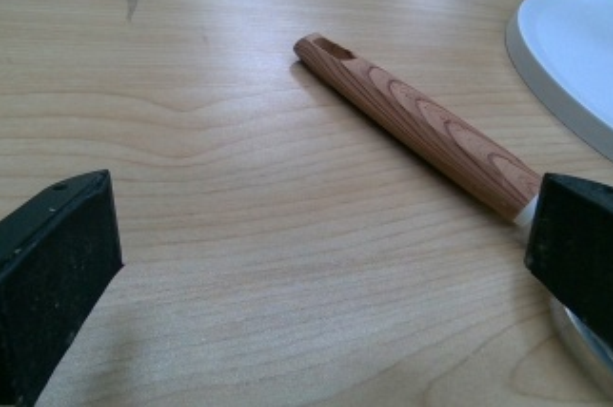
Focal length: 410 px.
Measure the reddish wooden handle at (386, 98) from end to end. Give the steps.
Actual span: about 11.6 cm
Opposite edges: (303, 38), (528, 200)
Span in pixels = sqrt((528 - 303)^2 + (200 - 38)^2) = 277 px
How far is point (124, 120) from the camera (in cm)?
15.6
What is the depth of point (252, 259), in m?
0.13
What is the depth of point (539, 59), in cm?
21.8
